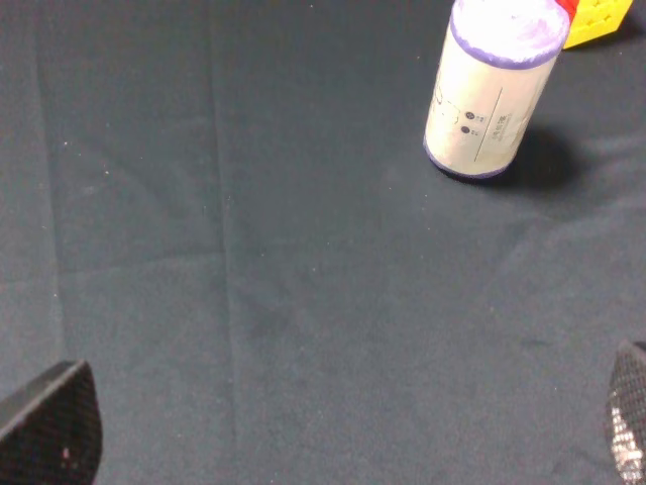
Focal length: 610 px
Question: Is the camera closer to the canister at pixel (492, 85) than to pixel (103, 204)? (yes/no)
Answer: Yes.

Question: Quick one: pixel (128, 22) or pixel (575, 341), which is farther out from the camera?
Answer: pixel (128, 22)

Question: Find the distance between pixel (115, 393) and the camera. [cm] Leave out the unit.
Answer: 35.1

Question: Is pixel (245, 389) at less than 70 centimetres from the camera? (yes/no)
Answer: Yes.

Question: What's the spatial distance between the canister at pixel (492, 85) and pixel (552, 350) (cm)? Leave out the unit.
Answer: 15.9

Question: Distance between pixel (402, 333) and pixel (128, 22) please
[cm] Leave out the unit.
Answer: 34.3

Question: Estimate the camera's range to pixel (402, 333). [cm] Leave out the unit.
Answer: 37.2

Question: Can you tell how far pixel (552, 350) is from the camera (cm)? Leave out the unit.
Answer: 36.8

